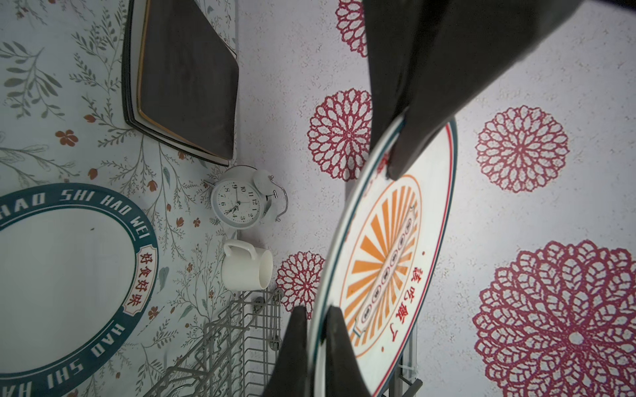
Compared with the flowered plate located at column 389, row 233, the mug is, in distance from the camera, farther.
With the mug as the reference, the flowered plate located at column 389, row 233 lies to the right in the picture.
